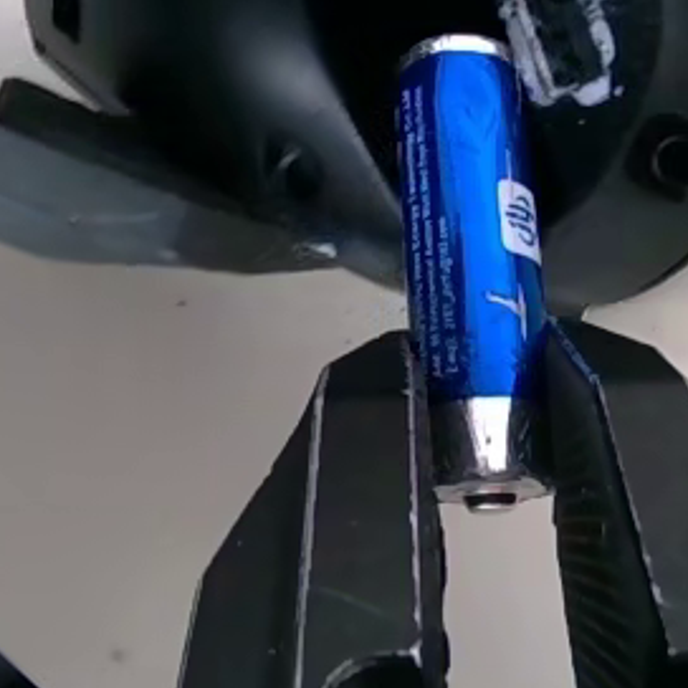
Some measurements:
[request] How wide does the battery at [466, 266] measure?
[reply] It's about 1.3 cm across.
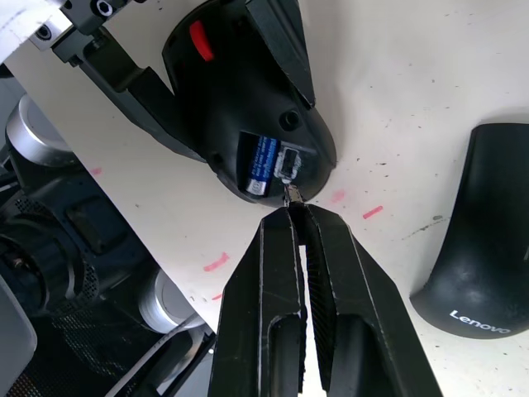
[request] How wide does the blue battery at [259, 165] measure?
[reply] It's about 1.1 cm across.
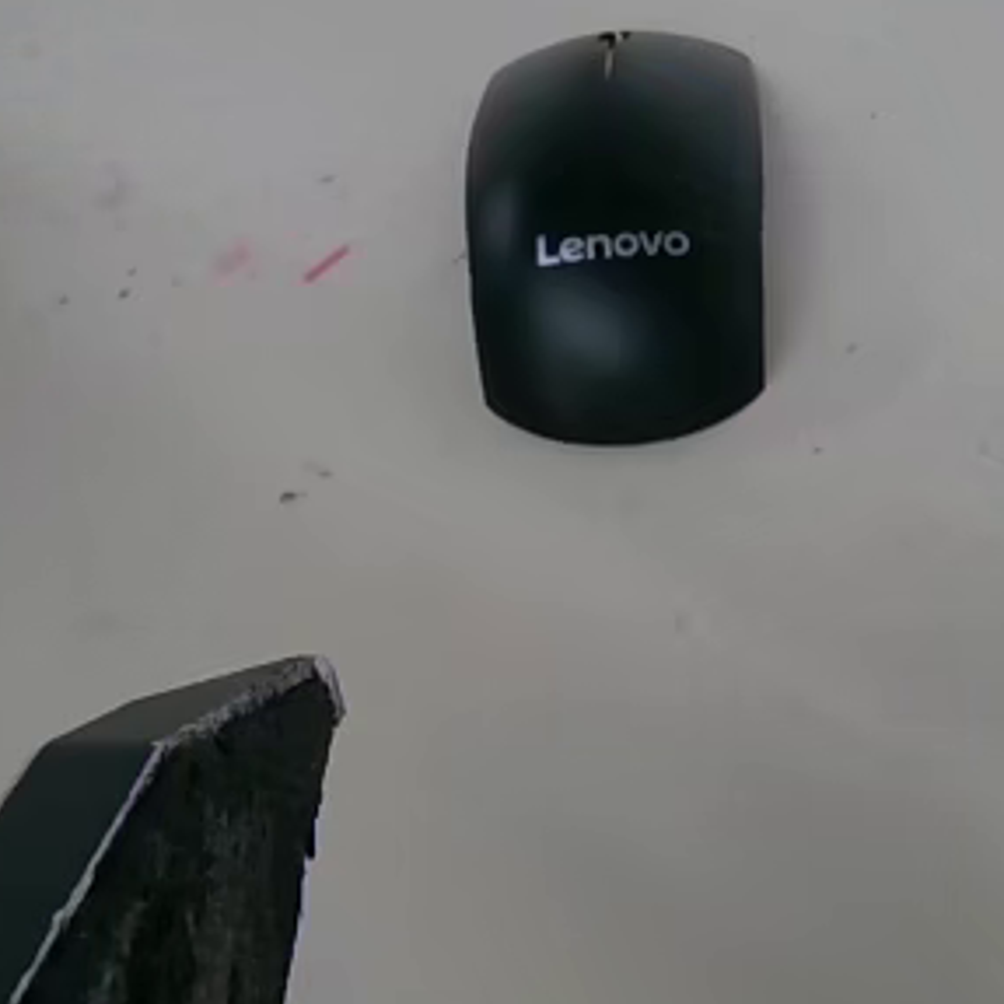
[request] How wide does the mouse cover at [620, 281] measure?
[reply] It's about 5.2 cm across.
